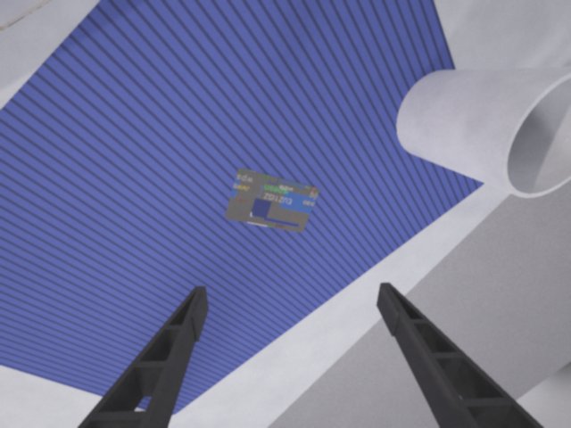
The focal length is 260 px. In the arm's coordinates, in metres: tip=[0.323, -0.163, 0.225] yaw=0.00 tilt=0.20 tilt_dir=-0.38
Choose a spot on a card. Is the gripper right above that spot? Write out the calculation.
Card: pixel (270, 201)
Going straight down, the gripper lands at: (261, 203)
Error right in the picture ≈ 0.009 m
Error up in the picture ≈ 0.002 m
Picture right, in the arm's axes = (cos(yaw), sin(yaw)) = (cos(0.00), sin(0.00)) = (1.000, 0.000)
Picture up, in the arm's axes = (-sin(yaw), cos(yaw)) = (0.000, 1.000)
Move = error right × picture right + error up × picture up = 0.009 × (1.000, 0.000) + 0.002 × (0.000, 1.000) = (0.009, 0.002) m
New position = tip + move = (0.323, -0.163) + (0.009, 0.002) = (0.332, -0.161) m
Length of the move = √(0.009² + 0.002²) = 0.009 m
Lined up (within 0.02 m)? 0.009 < 0.02, so yes
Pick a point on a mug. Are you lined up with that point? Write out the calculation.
Mug: pixel (488, 122)
Going straight down, the gripper lands at: (261, 203)
Error right in the picture ≈ 0.135 m
Error up in the picture ≈ 0.088 m
Picture right, in the arm's axes = (cos(yaw), sin(yaw)) = (cos(0.00), sin(0.00)) = (1.000, 0.000)
Picture up, in the arm's axes = (-sin(yaw), cos(yaw)) = (0.000, 1.000)
Move = error right × picture right + error up × picture up = 0.135 × (1.000, 0.000) + 0.088 × (0.000, 1.000) = (0.135, 0.088) m
New position = tip + move = (0.323, -0.163) + (0.135, 0.088) = (0.458, -0.075) m
Length of the move = √(0.135² + 0.088²) = 0.161 m
Lined up (within 0.02 m)? 0.161 ≥ 0.02, so no
